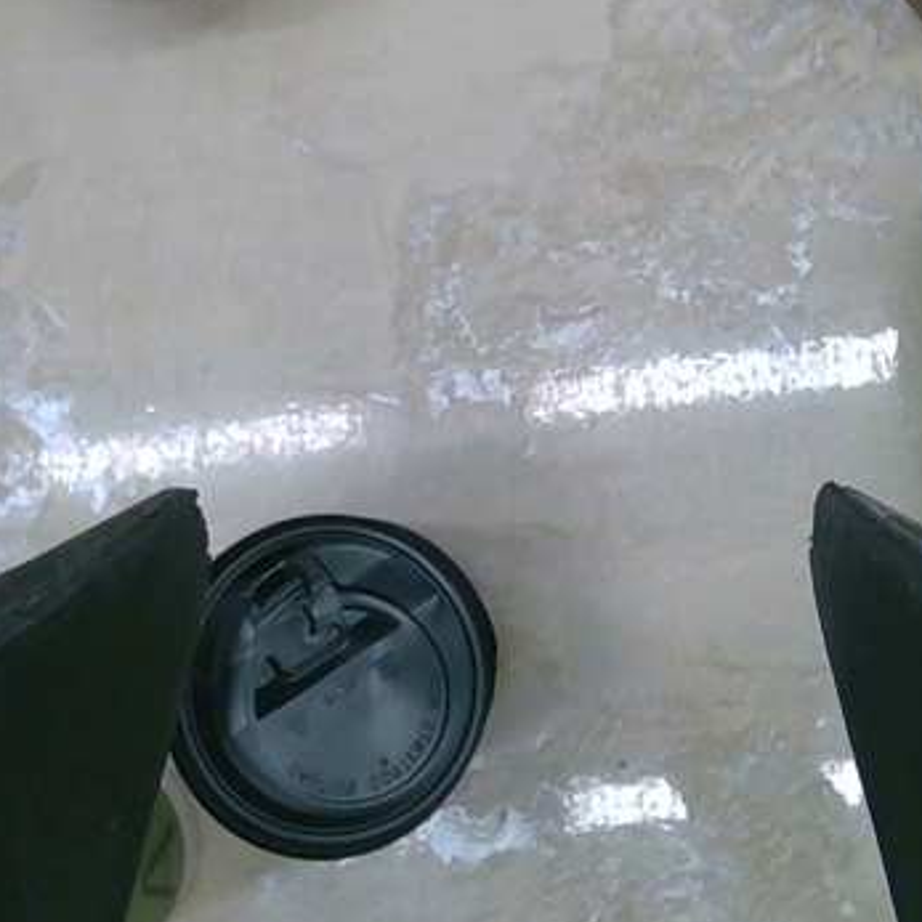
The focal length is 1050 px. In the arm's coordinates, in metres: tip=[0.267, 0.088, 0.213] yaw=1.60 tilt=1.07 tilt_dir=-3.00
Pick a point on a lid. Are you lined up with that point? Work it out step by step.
Lid: pixel (344, 660)
Going straight down, the gripper lands at: (632, 551)
Gap right in the picture ≈ -0.078 m
Gap up in the picture ≈ -0.033 m
Picture right, in the arm's axes = (cos(yaw), sin(yaw)) = (cos(1.60), sin(1.60)) = (-0.029, 1.000)
Picture up, in the arm's axes = (-sin(yaw), cos(yaw)) = (-1.000, -0.029)
Move = gap right × picture right + gap up × picture up = -0.078 × (-0.029, 1.000) + (-0.033) × (-1.000, -0.029) = (0.035, -0.077) m
Goal = tip + move = (0.267, 0.088) + (0.035, -0.077) = (0.302, 0.011) m
Distance to move = √(0.035² + (-0.077)²) = 0.085 m
Lined up (within 0.02 m)? 0.085 ≥ 0.02, so no
